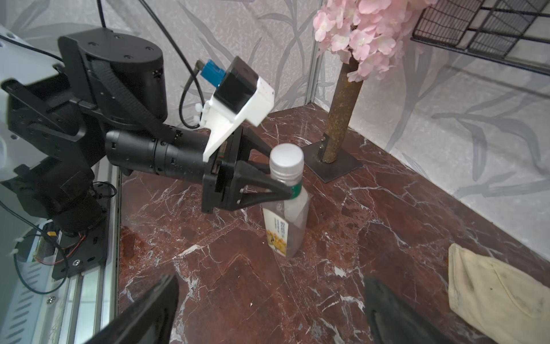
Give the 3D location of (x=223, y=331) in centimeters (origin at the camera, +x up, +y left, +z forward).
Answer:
(-21.0, 6.5, 27.6)

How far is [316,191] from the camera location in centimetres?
46.9

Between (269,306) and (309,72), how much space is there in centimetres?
77.4

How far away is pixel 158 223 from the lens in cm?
39.4

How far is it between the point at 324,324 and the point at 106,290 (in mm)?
342

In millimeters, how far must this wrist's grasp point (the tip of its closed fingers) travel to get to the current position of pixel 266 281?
257

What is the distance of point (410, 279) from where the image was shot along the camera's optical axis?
13.18 inches

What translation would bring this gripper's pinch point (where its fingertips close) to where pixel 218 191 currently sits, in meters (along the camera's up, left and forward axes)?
(0.033, 0.053, 0.106)

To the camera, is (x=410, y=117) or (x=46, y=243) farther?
(x=410, y=117)

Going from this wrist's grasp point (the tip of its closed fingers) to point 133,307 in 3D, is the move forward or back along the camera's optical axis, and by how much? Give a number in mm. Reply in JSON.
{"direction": "back", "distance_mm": 23}

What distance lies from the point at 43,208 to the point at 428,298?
611 millimetres

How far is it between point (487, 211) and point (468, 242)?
5.14 inches

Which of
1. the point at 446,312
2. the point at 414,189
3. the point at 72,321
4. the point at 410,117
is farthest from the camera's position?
the point at 410,117

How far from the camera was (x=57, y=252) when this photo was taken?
0.33m

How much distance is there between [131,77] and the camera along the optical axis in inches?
6.14

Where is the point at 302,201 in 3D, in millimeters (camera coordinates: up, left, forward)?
(-36, -47, 268)

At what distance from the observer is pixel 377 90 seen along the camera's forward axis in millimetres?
600

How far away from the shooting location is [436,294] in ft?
1.05

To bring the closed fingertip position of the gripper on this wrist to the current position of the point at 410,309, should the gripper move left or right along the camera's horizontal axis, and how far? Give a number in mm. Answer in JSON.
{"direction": "right", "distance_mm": 51}

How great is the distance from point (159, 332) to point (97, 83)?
17.6 cm

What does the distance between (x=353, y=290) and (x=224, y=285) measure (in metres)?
0.21

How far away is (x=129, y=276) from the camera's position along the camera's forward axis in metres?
0.32

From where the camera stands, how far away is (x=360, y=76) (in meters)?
0.35

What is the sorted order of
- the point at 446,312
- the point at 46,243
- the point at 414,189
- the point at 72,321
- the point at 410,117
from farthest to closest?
the point at 410,117 → the point at 414,189 → the point at 46,243 → the point at 446,312 → the point at 72,321

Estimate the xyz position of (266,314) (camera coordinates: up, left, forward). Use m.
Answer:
(-0.199, 0.003, 0.292)

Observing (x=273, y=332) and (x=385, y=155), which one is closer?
(x=273, y=332)

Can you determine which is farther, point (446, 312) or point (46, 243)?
point (46, 243)
